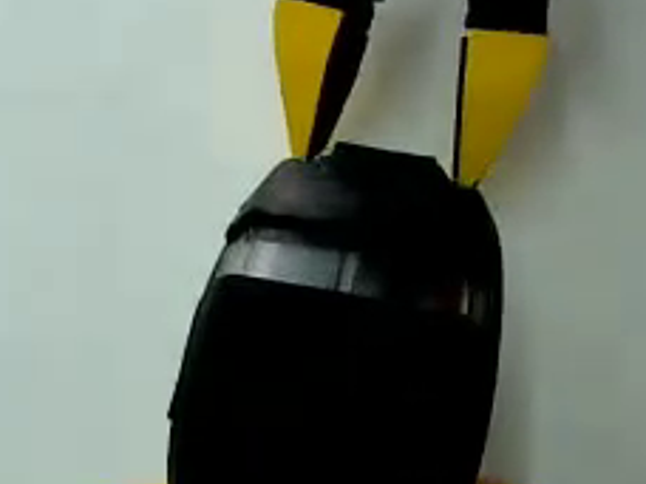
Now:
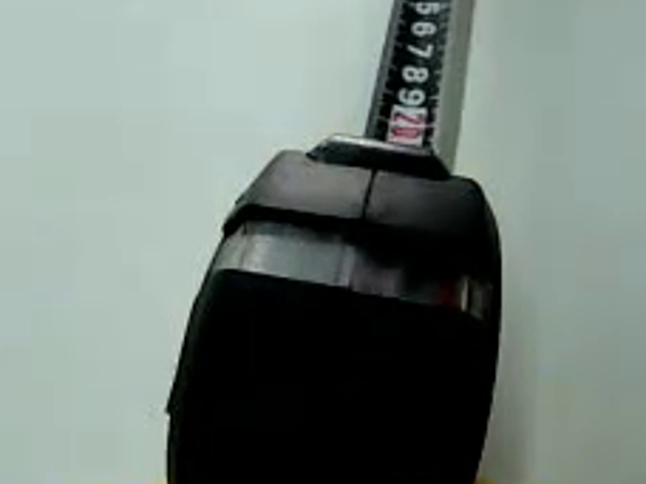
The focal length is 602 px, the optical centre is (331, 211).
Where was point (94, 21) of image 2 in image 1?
[96, 36]
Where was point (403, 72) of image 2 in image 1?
moved
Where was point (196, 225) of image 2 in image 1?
[197, 234]
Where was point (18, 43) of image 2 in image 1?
[20, 58]
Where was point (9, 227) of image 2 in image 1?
[12, 237]
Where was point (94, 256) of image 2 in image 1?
[96, 265]
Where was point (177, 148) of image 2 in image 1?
[177, 160]
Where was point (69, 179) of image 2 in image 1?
[71, 190]
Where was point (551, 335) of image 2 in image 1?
[547, 339]
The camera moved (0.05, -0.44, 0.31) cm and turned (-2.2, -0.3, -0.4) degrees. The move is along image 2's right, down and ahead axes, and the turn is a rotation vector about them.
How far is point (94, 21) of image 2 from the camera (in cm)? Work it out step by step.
Match in image 1: (96, 36)
Lens distortion: too large to triangulate
Depth ≈ 22.7 cm
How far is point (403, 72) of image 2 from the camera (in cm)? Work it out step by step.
Match in image 1: it moved, so can't triangulate
Depth ≈ 18.9 cm
